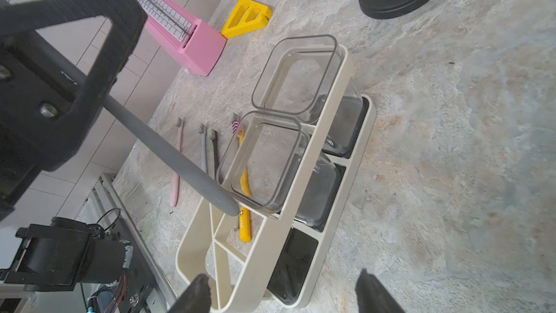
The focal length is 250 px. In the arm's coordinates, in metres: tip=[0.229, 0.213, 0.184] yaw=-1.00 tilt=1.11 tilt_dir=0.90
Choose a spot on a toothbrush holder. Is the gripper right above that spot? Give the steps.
Toothbrush holder: pixel (247, 272)
Spot straight below the gripper: (393, 299)
Error right in the image ≈ -0.075 m
Error up in the image ≈ 0.013 m
Image right, in the arm's axes = (cos(yaw), sin(yaw)) = (cos(-1.00), sin(-1.00)) = (0.540, -0.841)
Image up, in the arm's axes = (-sin(yaw), cos(yaw)) = (0.841, 0.540)
Move = error right × image right + error up × image up = -0.075 × (0.540, -0.841) + 0.013 × (0.841, 0.540) = (-0.030, 0.070) m
New position = tip + move = (0.229, 0.213) + (-0.030, 0.070) = (0.199, 0.283) m
Distance to move = √((-0.030)² + 0.070²) = 0.076 m
Lined up (within 0.02 m)? 0.076 ≥ 0.02, so no
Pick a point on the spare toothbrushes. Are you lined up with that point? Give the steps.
Spare toothbrushes: pixel (203, 139)
Spot straight below the gripper: (393, 299)
Error right in the image ≈ -0.286 m
Error up in the image ≈ 0.241 m
Image right, in the arm's axes = (cos(yaw), sin(yaw)) = (cos(-1.00), sin(-1.00)) = (0.540, -0.841)
Image up, in the arm's axes = (-sin(yaw), cos(yaw)) = (0.841, 0.540)
Move = error right × image right + error up × image up = -0.286 × (0.540, -0.841) + 0.241 × (0.841, 0.540) = (0.048, 0.371) m
New position = tip + move = (0.229, 0.213) + (0.048, 0.371) = (0.277, 0.584) m
Distance to move = √(0.048² + 0.371²) = 0.374 m
Lined up (within 0.02 m)? 0.374 ≥ 0.02, so no
